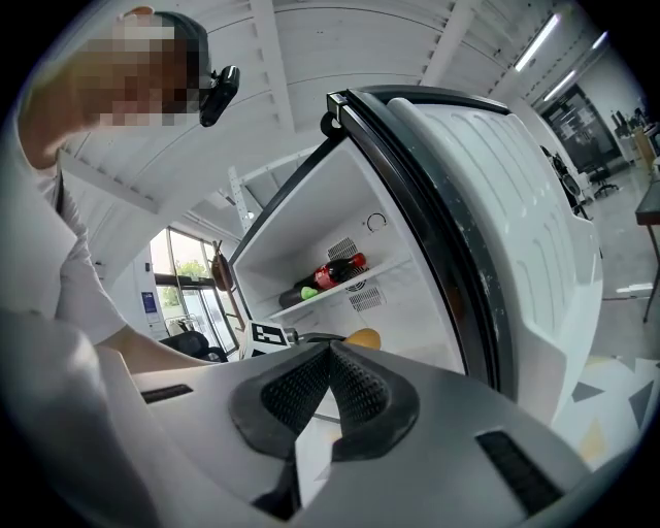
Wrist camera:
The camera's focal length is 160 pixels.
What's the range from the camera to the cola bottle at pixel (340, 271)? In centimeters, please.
35.1 cm, roughly.
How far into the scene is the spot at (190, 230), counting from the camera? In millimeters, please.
I'd estimate 4011 mm.
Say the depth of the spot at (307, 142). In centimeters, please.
The spot at (307, 142) sits about 150.1 cm away.
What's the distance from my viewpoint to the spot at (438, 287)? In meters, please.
Close to 0.133 m.
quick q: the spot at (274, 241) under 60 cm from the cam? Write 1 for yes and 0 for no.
1
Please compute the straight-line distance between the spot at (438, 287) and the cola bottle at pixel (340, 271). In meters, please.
Somewhere around 0.234 m.
